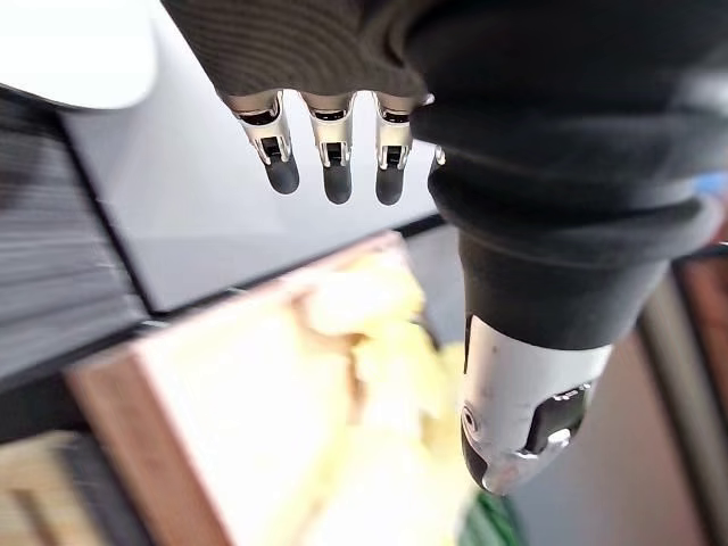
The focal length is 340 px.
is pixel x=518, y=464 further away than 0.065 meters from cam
Yes.
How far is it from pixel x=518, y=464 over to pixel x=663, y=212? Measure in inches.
Around 4 inches.
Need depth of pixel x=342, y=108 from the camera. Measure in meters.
Around 0.13 meters.
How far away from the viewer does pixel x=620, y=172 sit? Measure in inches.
Around 2 inches.
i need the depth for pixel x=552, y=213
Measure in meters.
Around 0.06 meters.
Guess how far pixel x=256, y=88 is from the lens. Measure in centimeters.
Around 9 centimeters.
